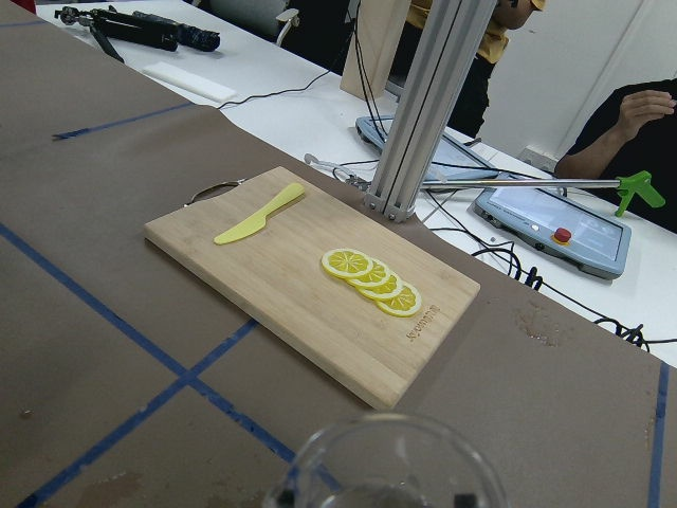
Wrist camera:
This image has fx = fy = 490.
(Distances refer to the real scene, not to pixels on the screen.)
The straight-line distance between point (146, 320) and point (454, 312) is 0.33 m.
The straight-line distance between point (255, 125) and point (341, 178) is 0.25 m.
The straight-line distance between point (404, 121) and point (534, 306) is 0.29 m.
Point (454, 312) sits 0.55 m from the camera.
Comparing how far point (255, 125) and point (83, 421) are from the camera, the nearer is point (83, 421).
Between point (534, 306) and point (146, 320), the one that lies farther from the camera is point (534, 306).
